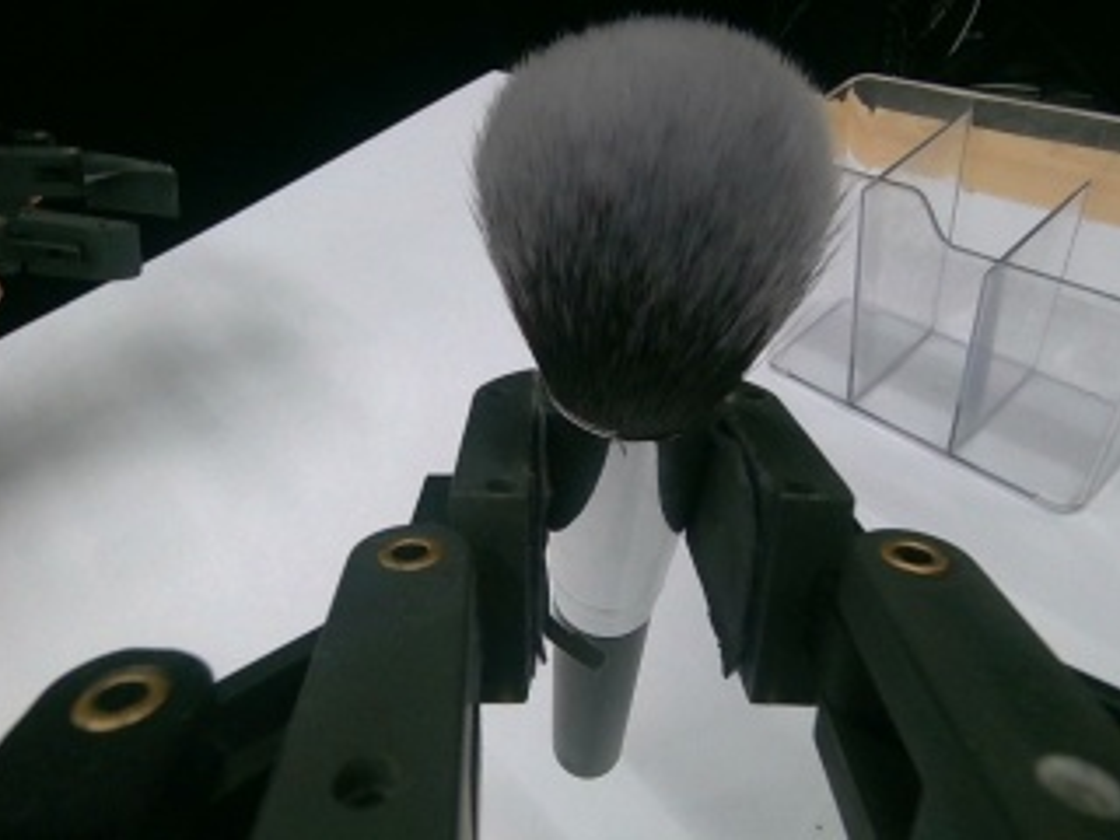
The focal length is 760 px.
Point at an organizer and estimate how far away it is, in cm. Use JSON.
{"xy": [1083, 306], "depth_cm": 19.9}
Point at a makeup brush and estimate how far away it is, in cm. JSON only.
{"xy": [656, 173], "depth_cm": 6.0}
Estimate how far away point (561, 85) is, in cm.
6.3
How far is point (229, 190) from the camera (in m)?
1.016
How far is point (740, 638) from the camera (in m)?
0.084
